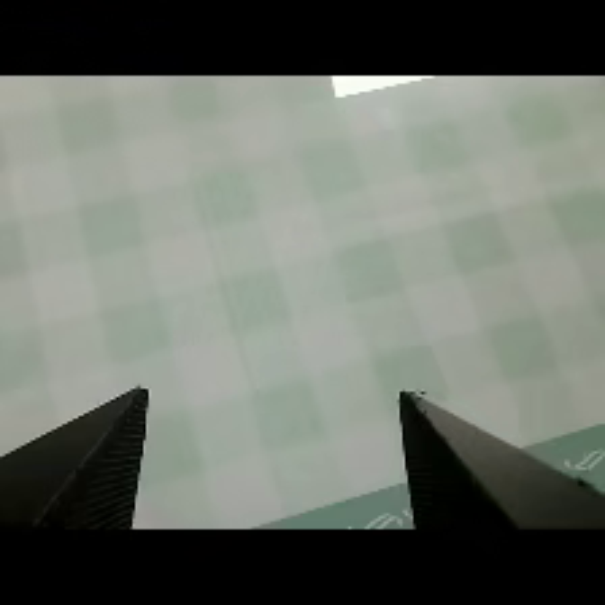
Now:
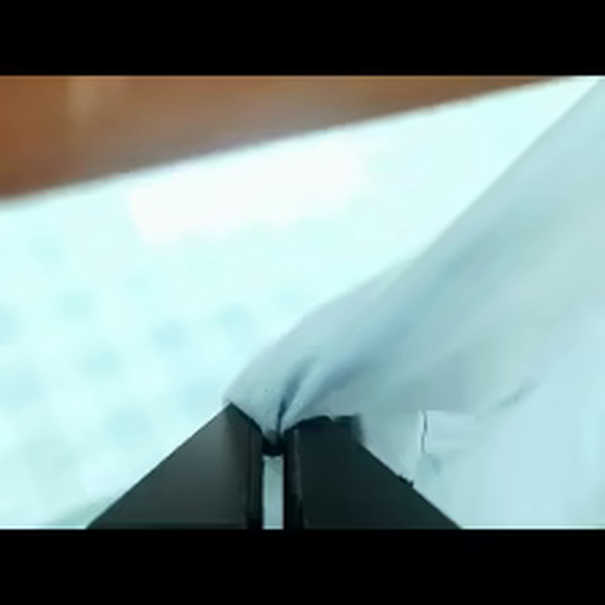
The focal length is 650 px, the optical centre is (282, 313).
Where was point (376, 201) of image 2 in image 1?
out of view
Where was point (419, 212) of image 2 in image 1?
out of view
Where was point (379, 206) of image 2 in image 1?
out of view
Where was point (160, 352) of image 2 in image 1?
[332, 274]
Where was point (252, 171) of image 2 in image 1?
out of view
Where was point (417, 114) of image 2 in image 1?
out of view
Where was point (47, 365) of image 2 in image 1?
[157, 280]
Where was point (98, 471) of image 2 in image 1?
[215, 462]
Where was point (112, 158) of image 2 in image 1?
out of view
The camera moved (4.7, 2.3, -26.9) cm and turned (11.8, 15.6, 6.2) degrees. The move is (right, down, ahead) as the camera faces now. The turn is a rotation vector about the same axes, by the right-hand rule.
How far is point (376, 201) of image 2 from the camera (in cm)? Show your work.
In image 1: out of view, so can't triangulate
Estimated depth ~ 87.9 cm
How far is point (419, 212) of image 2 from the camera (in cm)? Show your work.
In image 1: out of view, so can't triangulate
Estimated depth ~ 88.6 cm
